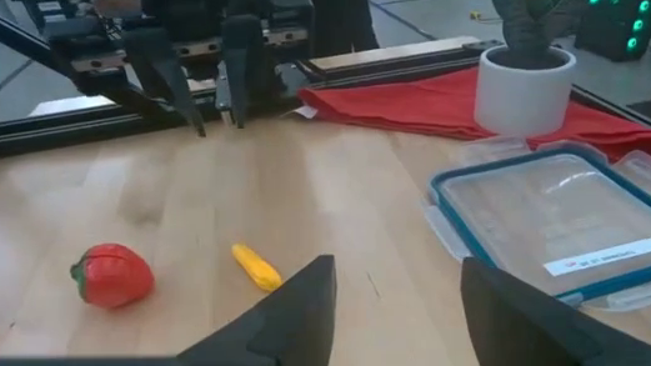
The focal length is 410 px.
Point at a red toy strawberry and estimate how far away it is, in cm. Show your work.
Location: (111, 274)
Endpoints: (98, 245), (125, 304)
Apparent span = √((125 - 98)² + (304 - 245)²) = 65 px
True span ≈ 4.5 cm
Depth = focal length · true span / apparent span = 410 · 4.5 / 65 = 28.4 cm
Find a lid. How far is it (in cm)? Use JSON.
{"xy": [550, 217], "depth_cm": 33.1}
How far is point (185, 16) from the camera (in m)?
0.30
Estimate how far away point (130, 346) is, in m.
0.27
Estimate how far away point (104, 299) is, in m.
0.28
